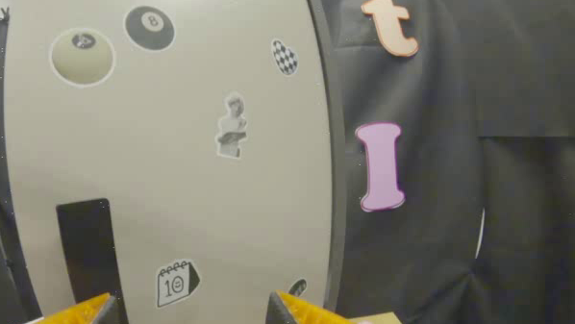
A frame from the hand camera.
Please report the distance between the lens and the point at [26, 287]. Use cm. The camera is 77.0 centimetres from the point at [26, 287].
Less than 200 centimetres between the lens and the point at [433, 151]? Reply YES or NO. YES
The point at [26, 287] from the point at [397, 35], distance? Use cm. Straight line: 173.9 centimetres.
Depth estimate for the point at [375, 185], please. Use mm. About 1018 millimetres from the camera.
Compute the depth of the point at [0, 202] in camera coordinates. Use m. 0.752 metres or so.
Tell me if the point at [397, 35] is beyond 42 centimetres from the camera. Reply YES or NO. YES
